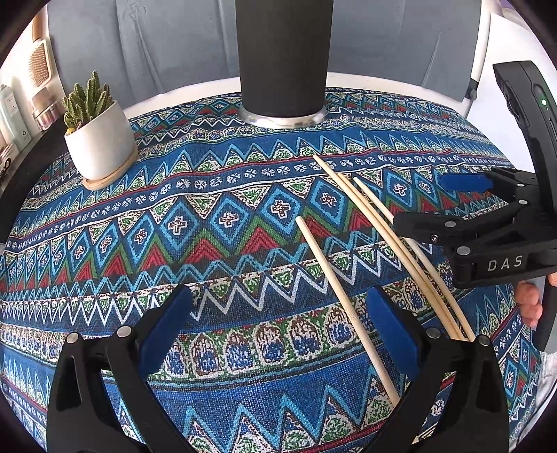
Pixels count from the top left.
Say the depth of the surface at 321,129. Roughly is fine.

22 centimeters

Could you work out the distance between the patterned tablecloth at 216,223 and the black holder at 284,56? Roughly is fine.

17 centimeters

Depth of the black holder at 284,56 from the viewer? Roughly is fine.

16 centimeters

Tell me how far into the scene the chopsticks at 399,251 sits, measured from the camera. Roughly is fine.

13 centimeters

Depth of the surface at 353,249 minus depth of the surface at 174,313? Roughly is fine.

4 centimeters

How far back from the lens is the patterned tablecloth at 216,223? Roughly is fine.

15 centimeters

